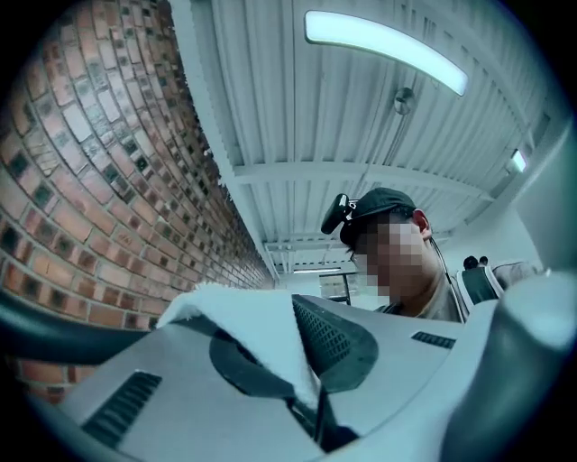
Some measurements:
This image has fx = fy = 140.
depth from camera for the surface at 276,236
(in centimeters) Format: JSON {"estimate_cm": 276.1}
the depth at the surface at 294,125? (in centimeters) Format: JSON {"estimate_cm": 106.5}
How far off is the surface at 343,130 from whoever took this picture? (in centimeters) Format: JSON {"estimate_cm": 107.6}
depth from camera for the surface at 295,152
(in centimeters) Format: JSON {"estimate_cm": 130.1}
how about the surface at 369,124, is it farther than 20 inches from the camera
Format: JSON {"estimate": true}
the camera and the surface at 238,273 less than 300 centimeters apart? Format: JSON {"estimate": true}
